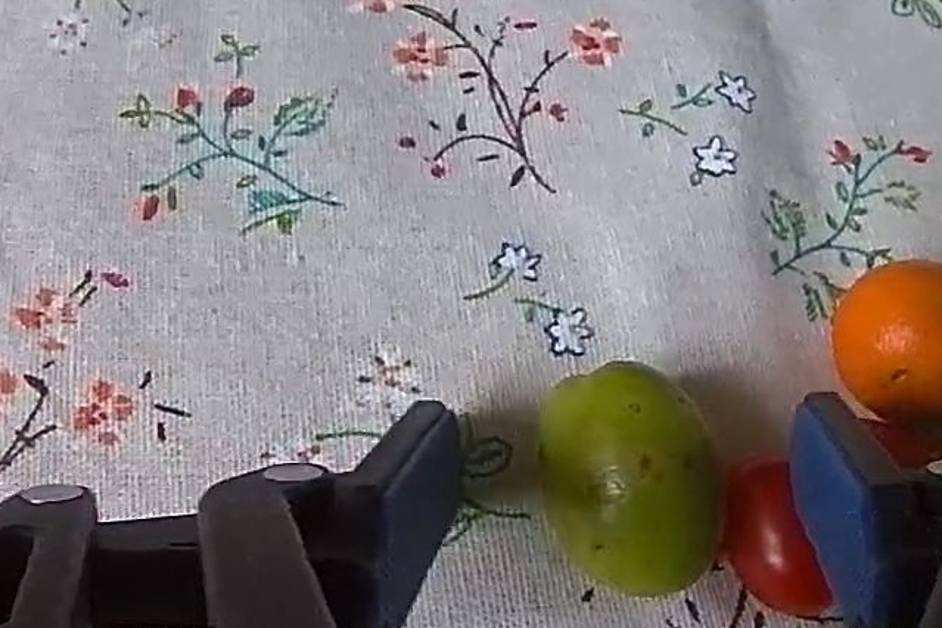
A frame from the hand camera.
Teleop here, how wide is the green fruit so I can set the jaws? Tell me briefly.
About 2.7 centimeters.
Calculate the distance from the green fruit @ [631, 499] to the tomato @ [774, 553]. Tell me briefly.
Looks like 2.6 centimeters.
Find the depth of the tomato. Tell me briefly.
Roughly 16.1 centimeters.
